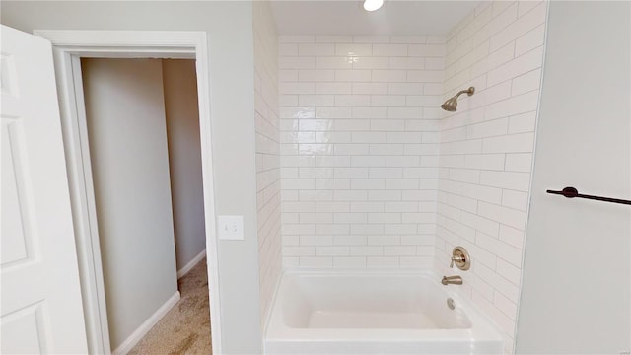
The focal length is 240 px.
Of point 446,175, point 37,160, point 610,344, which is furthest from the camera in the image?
point 446,175

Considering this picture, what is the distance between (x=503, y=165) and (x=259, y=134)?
1281mm

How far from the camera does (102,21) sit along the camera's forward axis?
1.12 m

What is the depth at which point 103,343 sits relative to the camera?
4.98 ft

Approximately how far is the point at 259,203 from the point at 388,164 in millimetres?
1127

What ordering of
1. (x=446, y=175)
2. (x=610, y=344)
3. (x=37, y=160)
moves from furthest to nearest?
(x=446, y=175) > (x=37, y=160) > (x=610, y=344)

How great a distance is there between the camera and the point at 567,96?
970 millimetres

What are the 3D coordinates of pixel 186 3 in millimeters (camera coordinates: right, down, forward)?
(-584, -790, 1109)

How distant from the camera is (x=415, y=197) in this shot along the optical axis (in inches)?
76.9

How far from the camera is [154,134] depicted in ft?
6.79

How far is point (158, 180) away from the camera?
2.13 metres

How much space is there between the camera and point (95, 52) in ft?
3.89

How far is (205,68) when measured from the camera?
3.66 feet

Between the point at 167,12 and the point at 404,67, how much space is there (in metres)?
1.55

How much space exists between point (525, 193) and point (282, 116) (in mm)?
1551

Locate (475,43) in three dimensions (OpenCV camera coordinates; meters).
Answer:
(0.98, -0.82, 1.50)

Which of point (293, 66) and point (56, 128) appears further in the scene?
point (293, 66)

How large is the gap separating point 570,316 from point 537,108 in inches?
34.4

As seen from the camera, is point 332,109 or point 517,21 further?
point 332,109

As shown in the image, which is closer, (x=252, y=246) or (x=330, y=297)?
(x=252, y=246)

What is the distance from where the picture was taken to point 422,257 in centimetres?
201

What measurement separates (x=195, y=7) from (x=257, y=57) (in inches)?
13.2

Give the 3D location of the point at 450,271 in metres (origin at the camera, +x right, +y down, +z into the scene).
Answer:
(0.98, 0.69, 1.78)
